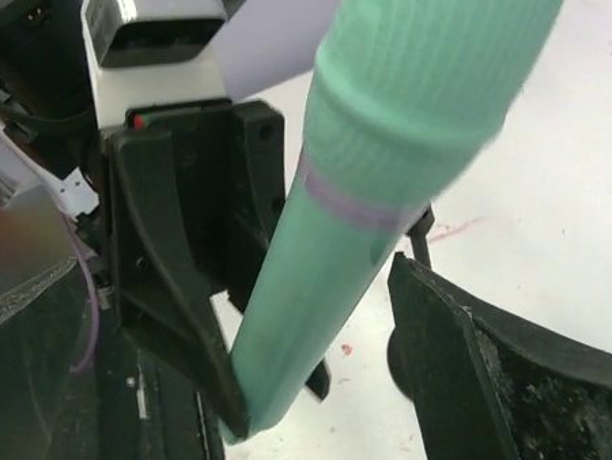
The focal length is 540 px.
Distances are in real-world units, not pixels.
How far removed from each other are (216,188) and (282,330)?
0.093 meters

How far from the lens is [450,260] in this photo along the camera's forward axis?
63.0cm

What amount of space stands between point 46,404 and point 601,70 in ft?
2.627

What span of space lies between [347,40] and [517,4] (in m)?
0.031

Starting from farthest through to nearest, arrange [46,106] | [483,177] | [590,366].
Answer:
[483,177]
[46,106]
[590,366]

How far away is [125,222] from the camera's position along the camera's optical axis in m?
0.211

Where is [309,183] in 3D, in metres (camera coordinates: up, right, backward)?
(0.012, 0.001, -0.132)

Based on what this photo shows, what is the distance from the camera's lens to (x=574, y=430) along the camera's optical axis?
0.066m

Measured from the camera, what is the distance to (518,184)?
2.177ft

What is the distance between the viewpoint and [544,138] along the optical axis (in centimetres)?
69.1

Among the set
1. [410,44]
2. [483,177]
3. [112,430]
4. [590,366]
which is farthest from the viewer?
[483,177]

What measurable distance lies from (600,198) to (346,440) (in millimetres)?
388

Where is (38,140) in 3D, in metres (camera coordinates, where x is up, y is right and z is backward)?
(0.050, -0.152, -0.289)

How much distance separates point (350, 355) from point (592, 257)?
0.276m

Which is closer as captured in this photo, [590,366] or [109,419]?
[590,366]

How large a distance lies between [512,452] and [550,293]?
0.547 meters

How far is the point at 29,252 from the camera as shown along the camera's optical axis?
0.825 meters

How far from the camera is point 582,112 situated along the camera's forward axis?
2.292 ft

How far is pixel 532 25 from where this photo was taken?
95 mm

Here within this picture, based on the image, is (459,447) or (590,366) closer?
(590,366)

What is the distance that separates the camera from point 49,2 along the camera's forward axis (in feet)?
0.742

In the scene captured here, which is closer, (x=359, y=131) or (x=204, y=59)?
(x=359, y=131)

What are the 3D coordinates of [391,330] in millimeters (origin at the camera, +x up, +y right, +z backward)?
(-109, 92, -602)
